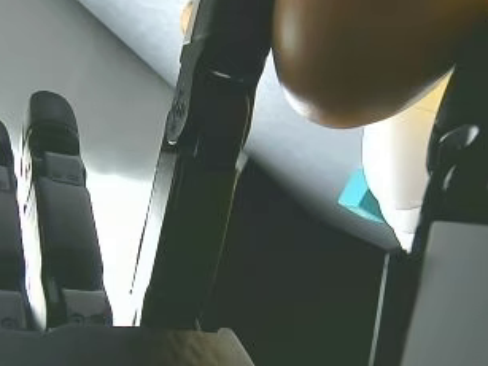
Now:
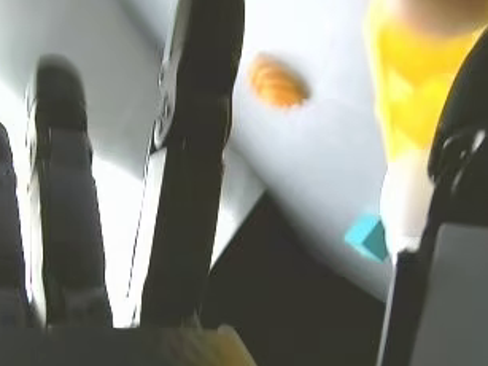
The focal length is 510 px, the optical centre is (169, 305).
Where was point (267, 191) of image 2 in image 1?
[253, 156]
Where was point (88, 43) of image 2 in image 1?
[0, 29]
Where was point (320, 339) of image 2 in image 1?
[337, 307]
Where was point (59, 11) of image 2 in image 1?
out of view
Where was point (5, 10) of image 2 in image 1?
out of view
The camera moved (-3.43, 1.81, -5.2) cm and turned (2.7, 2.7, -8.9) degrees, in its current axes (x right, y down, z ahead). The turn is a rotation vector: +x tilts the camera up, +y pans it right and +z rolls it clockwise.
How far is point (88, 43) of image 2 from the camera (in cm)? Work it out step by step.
Same point in image 1: (0, 29)
Lens distortion: too large to triangulate
Estimated depth ≈ 36.5 cm
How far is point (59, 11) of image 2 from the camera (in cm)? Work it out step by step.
Same point in image 1: out of view, so can't triangulate
Estimated depth ≈ 33.5 cm
